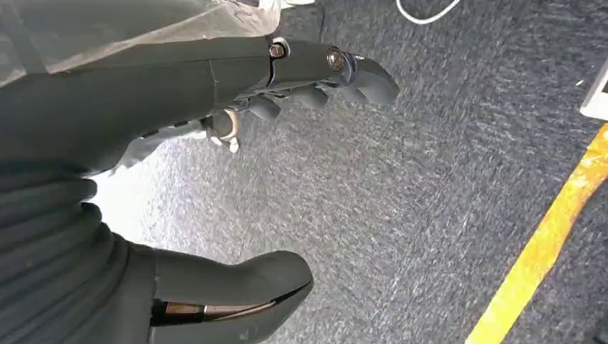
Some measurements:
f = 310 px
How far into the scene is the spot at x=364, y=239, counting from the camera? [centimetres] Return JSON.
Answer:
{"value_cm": 69.1}
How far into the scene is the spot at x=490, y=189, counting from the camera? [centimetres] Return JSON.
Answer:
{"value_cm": 53.8}
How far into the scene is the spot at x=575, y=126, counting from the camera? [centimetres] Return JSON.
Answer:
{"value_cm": 46.8}
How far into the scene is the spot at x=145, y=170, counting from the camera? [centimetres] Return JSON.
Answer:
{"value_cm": 144.0}
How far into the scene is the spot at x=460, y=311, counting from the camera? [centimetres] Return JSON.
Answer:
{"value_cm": 55.4}
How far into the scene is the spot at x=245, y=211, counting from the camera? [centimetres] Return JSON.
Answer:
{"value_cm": 96.1}
